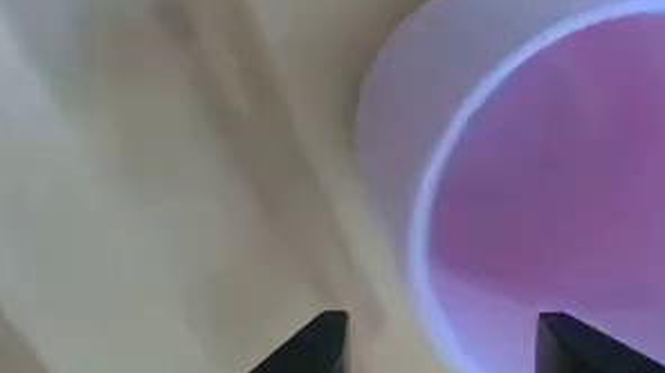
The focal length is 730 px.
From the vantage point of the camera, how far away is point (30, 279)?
0.222m

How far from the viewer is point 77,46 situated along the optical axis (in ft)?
0.663

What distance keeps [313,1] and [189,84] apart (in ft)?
0.136

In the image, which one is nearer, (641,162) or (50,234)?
(641,162)

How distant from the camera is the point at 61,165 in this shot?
0.212m

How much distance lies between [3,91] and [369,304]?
0.125 metres

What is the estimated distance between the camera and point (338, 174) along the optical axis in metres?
0.225

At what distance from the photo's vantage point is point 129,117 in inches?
8.28

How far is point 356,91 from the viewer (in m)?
0.217

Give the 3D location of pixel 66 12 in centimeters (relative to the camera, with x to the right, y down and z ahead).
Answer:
(-6.9, -4.5, 19.9)

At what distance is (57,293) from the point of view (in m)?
0.225

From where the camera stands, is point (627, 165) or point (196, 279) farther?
point (196, 279)

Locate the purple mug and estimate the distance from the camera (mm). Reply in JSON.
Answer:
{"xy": [609, 185], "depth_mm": 202}

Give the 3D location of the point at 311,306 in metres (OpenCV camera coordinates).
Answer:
(-0.007, 0.039, 0.239)

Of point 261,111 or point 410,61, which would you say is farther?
point 261,111

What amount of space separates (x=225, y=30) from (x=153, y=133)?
0.036 m

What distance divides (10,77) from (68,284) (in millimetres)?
63

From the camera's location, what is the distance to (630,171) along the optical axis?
19.6 cm
